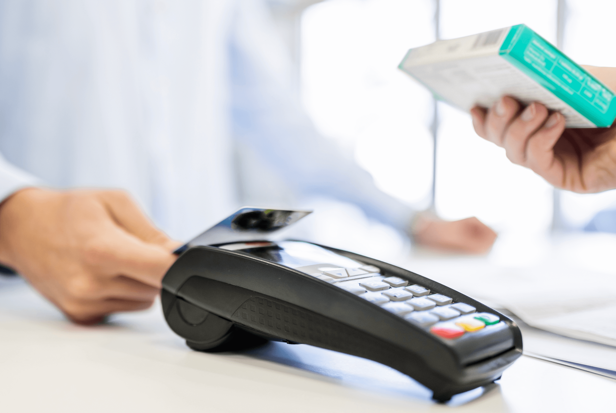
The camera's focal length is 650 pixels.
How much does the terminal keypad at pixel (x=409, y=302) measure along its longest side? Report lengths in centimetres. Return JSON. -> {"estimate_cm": 8.4}
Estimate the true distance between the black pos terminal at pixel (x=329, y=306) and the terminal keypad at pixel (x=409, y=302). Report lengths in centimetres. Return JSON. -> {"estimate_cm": 3.4}
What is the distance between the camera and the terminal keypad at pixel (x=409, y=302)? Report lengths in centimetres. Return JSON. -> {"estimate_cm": 27.6}
